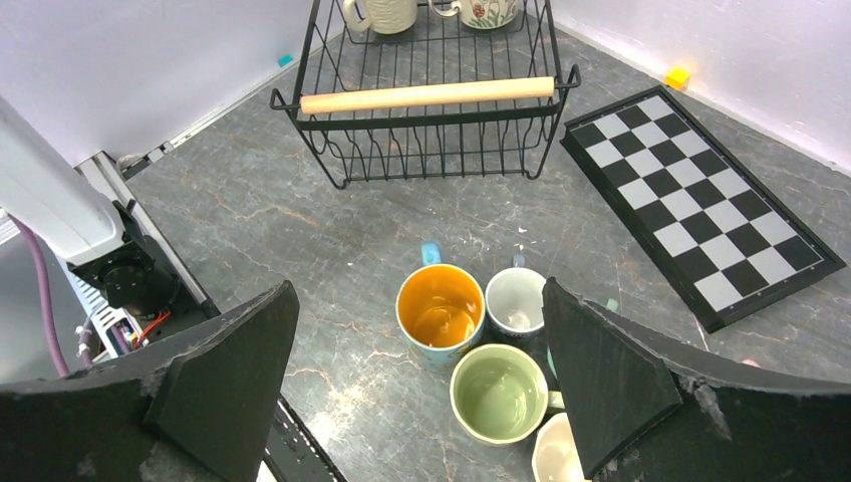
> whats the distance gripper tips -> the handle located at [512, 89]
0.320 m
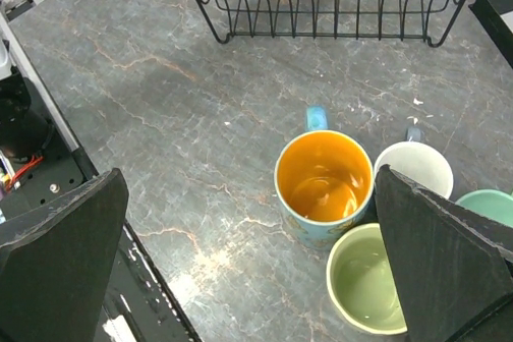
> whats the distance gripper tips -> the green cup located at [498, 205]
0.346 m
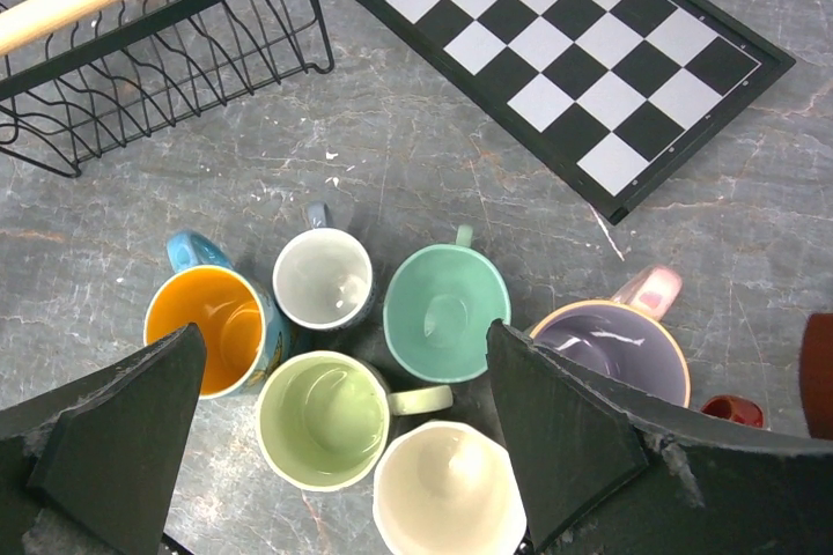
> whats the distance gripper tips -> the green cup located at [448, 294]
0.259 m
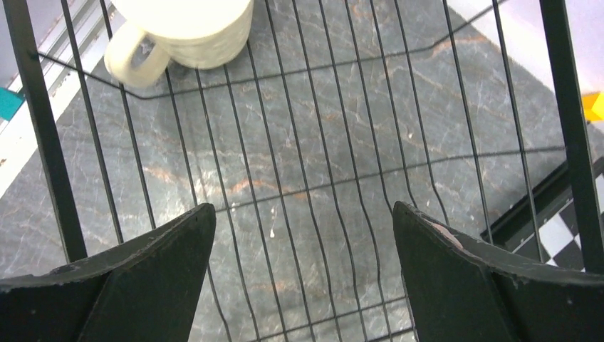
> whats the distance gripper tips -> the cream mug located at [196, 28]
0.144 m
